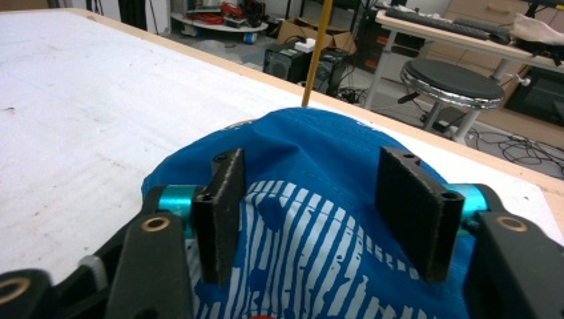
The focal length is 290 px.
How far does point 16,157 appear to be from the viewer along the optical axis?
220 millimetres

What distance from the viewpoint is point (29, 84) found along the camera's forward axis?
309 millimetres

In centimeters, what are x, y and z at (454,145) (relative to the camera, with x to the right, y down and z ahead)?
(23.3, -1.8, 38.8)

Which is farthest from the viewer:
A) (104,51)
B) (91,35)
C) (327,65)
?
(327,65)

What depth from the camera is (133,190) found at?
21.3 centimetres

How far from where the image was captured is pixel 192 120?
1.004 feet

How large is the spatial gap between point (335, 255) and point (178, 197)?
0.204 ft

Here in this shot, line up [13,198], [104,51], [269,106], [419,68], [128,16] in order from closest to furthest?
[13,198] < [269,106] < [104,51] < [419,68] < [128,16]

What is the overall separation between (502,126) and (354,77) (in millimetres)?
1187

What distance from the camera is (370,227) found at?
0.319 ft

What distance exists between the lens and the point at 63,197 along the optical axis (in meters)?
0.197

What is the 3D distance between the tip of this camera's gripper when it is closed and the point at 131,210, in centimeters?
14.4

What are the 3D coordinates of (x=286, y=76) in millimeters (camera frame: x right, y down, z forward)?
(26, -453, 1585)

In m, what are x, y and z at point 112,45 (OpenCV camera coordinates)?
(-0.259, -0.173, 0.439)

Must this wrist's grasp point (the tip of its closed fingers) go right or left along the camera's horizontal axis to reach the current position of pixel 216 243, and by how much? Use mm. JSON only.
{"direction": "left", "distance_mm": 26}

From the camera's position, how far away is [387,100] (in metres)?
2.270

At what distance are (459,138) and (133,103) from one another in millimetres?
1879

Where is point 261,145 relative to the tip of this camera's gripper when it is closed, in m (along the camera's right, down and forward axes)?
(-0.018, -0.013, 0.018)

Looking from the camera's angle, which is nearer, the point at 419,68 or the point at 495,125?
the point at 419,68

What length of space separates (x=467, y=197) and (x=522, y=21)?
1.528 metres

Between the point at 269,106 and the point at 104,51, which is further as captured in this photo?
the point at 104,51

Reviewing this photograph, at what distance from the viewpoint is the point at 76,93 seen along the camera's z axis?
0.310 meters

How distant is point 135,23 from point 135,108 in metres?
1.213

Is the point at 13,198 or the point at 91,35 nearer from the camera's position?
the point at 13,198

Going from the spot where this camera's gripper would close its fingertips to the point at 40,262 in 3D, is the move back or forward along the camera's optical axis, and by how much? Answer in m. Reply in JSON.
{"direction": "forward", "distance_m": 0.046}

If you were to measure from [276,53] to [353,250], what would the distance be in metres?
1.564

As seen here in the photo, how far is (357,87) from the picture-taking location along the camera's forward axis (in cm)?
234.9
